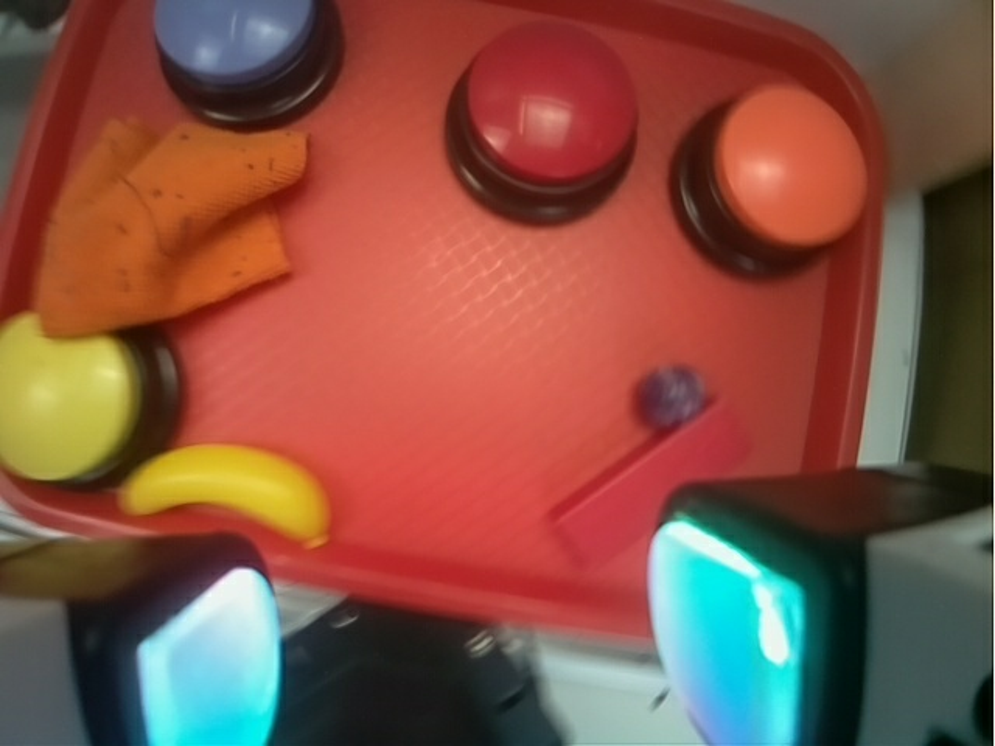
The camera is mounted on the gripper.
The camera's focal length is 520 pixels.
Q: How far does the camera sit from the purple ball at (672,392) in m? Round it.
A: 0.21
Q: Tell me how wide the purple ball at (672,392) is. Answer in m. Round it.
A: 0.03
